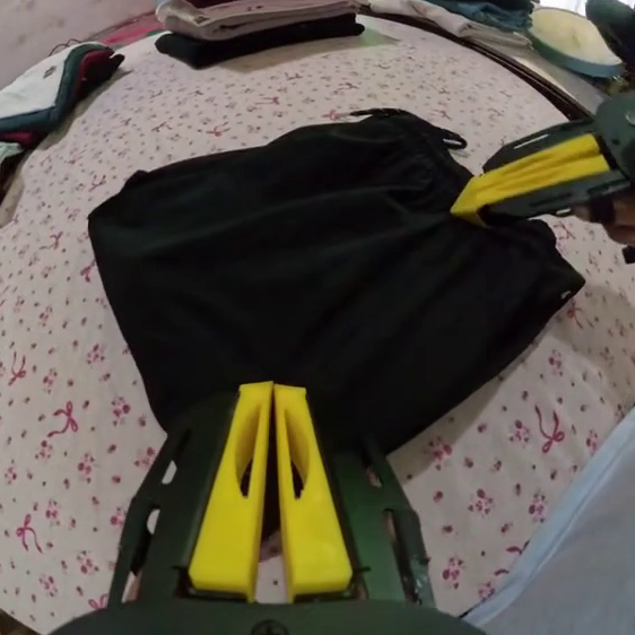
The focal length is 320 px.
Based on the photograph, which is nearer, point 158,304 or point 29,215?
point 158,304

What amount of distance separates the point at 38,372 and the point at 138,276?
142 millimetres

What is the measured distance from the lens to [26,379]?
222 mm

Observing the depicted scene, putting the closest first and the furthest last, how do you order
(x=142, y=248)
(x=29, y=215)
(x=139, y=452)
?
1. (x=139, y=452)
2. (x=142, y=248)
3. (x=29, y=215)

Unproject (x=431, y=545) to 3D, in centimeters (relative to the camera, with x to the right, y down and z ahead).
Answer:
(8.5, 14.9, 17.4)

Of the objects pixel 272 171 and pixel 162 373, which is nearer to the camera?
pixel 162 373

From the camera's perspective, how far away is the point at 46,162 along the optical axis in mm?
408

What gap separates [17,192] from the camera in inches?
14.50

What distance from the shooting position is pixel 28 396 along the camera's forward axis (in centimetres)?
21.4

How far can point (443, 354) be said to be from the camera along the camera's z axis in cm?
22.0

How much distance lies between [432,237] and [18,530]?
456 mm

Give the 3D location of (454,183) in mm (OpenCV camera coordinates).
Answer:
(144, -144, 312)

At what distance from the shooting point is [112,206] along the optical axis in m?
0.280

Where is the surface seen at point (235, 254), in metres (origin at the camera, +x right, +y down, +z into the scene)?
(-0.065, -0.052, 0.253)

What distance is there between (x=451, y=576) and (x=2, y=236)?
0.667 m

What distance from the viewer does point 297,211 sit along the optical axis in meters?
0.267

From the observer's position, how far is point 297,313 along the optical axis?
0.234m

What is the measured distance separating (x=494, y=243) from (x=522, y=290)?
0.170 feet

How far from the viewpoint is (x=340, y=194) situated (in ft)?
0.925

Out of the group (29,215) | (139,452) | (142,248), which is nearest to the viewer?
(139,452)

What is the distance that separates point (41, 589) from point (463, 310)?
42.9 cm

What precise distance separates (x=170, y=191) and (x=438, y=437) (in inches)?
12.64

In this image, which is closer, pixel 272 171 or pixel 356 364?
pixel 356 364
